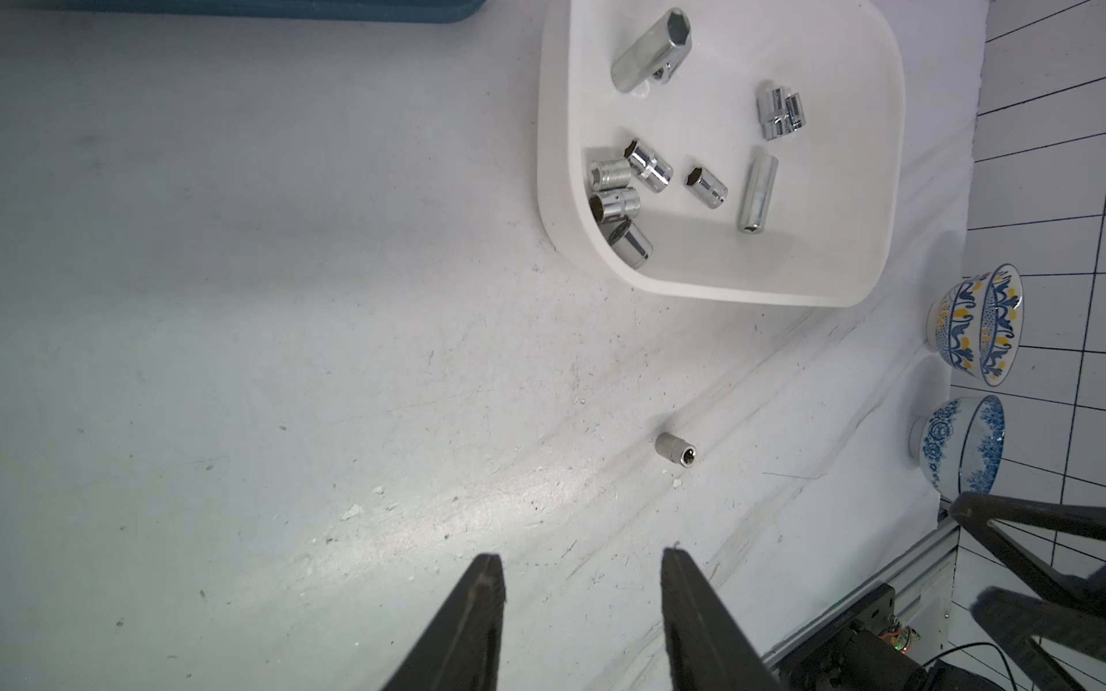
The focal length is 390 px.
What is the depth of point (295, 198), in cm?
16.0
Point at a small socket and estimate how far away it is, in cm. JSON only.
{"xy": [704, 185], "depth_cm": 24.9}
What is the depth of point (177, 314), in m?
0.15
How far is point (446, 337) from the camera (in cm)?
19.5
